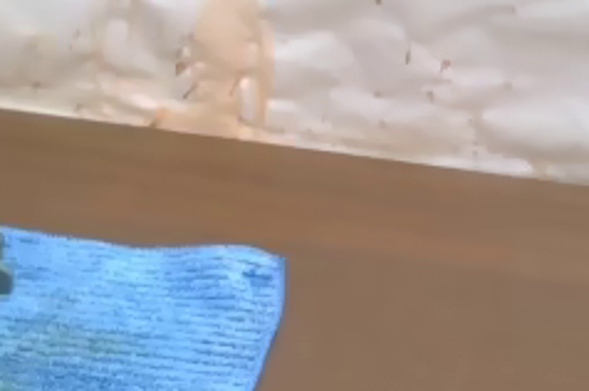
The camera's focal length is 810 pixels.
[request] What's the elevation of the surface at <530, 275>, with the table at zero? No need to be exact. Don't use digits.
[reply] Zero centimetres
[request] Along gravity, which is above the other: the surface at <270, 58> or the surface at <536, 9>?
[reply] The surface at <536, 9>
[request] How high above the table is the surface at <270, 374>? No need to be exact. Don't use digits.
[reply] Zero centimetres
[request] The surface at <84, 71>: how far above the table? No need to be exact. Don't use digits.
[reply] Three centimetres
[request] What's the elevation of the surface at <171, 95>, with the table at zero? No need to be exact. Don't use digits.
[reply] Two centimetres
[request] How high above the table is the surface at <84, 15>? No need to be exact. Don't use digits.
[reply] Eight centimetres
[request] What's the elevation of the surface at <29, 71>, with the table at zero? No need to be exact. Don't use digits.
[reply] Three centimetres
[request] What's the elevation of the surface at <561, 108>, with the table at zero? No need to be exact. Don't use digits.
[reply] Five centimetres
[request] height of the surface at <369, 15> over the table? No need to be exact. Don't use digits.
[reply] Ten centimetres
